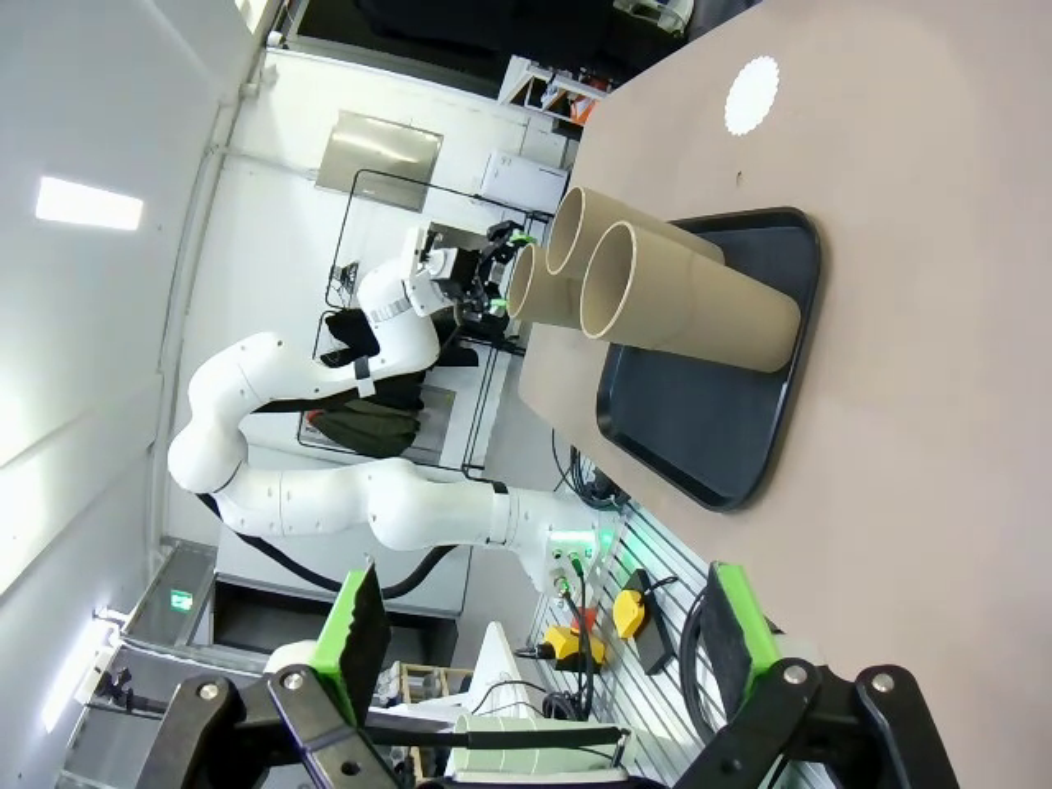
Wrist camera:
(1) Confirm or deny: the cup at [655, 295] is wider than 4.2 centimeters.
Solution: yes
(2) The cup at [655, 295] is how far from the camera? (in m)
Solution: Somewhere near 0.382 meters.
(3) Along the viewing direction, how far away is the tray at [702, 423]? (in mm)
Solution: Depth: 543 millimeters.
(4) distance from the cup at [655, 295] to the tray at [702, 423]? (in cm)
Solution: About 20.1 centimeters apart.
